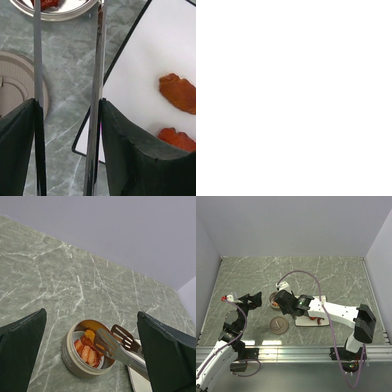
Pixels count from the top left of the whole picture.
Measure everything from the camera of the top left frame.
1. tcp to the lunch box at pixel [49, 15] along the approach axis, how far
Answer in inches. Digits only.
4.3
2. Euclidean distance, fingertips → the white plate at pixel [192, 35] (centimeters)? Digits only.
20.0
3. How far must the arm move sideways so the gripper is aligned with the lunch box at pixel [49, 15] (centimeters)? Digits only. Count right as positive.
-2.1
